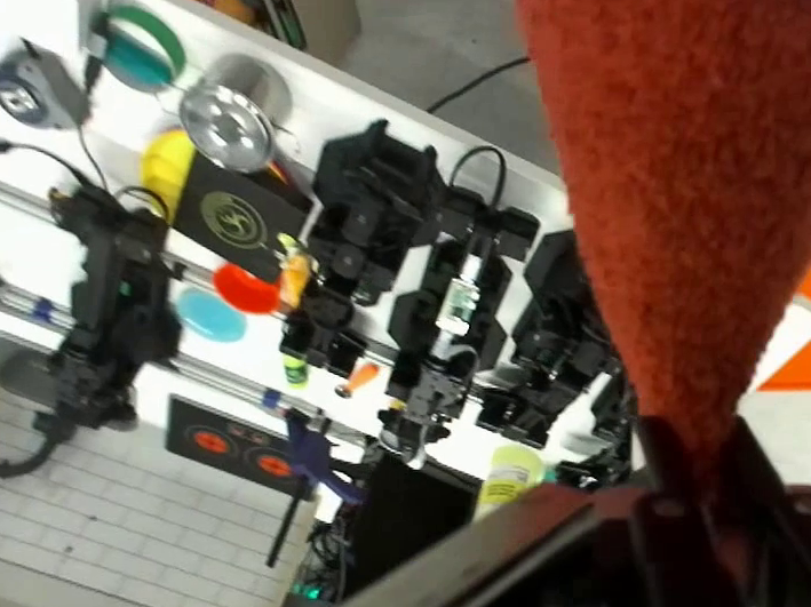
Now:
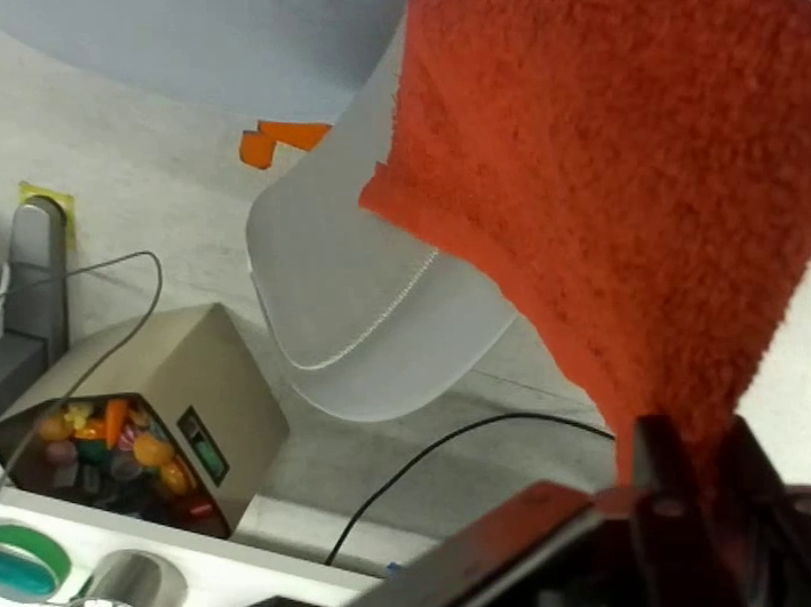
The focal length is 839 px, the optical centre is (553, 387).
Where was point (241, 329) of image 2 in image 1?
out of view
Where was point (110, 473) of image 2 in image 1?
hidden
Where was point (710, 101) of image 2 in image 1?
moved
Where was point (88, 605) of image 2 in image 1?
[208, 93]
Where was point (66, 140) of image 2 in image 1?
out of view
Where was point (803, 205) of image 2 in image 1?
moved
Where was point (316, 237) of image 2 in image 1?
out of view
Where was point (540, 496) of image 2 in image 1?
on the gripper
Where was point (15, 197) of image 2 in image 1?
out of view
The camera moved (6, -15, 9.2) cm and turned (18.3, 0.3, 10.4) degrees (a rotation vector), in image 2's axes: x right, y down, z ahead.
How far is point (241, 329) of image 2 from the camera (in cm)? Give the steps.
Match in image 1: out of view, so can't triangulate
Depth ≈ 143.5 cm
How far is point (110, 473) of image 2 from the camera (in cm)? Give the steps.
Match in image 1: hidden, so can't triangulate
Depth ≈ 132.8 cm
